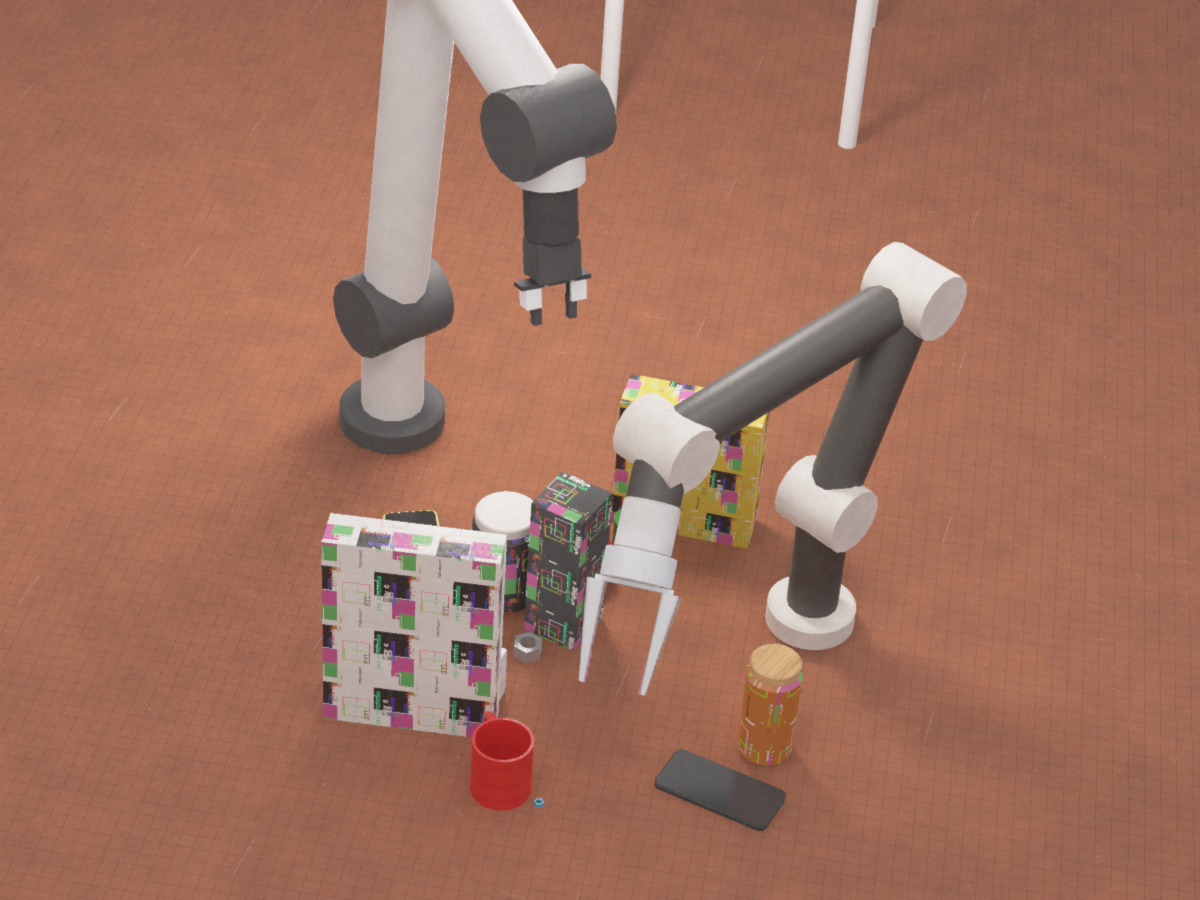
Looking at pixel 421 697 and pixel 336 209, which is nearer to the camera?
pixel 421 697

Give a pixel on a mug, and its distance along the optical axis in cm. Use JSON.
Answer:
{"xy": [501, 763], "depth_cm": 301.4}

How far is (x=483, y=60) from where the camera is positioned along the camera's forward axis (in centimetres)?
305.6

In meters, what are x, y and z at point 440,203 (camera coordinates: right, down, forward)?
(-0.238, -0.367, 4.015)

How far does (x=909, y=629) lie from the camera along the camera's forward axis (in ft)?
10.957

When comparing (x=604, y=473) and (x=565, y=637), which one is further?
(x=604, y=473)

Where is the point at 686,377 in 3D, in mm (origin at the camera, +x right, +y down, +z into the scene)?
(119, -100, 3716)

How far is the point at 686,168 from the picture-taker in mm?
4129

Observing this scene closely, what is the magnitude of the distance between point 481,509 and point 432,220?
378mm

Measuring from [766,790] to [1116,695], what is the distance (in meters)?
0.476

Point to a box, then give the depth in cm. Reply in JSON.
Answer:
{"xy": [411, 624], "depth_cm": 304.9}

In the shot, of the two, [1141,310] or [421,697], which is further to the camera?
[1141,310]

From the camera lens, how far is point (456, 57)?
434.6cm

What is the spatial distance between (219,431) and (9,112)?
86.0 cm

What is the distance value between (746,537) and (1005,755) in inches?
18.07

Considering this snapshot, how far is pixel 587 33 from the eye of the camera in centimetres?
442.9

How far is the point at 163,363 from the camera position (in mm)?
3673

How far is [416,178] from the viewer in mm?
3287

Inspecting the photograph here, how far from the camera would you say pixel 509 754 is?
3098 millimetres
